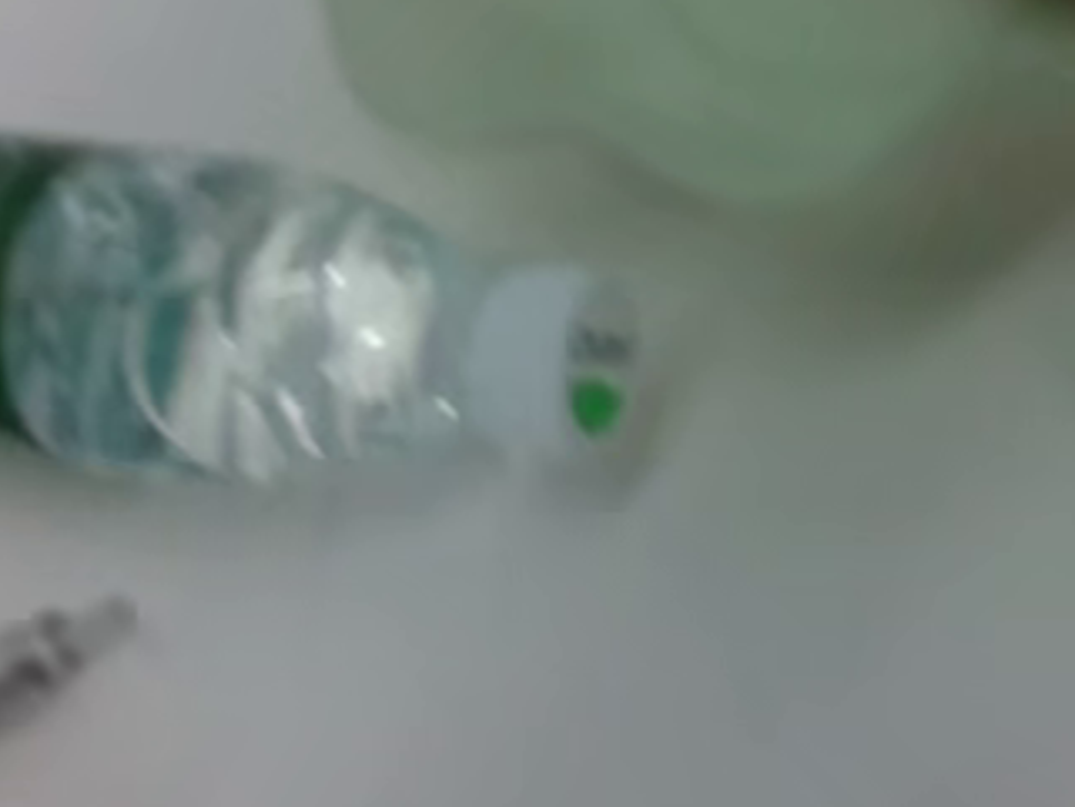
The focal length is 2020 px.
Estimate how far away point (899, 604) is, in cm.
33.7
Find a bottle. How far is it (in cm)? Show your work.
Position in the image: (152, 313)
Endpoints: (154, 474), (183, 157)
Size in the image = √((183 − 154)² + (474 − 157)²) = 318 px
True size ≈ 5.5 cm
Distance from the camera = focal length × true size / size in the image = 2020 × 5.5 / 318 = 34.9 cm
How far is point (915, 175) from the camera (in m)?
0.387
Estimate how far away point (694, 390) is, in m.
0.371
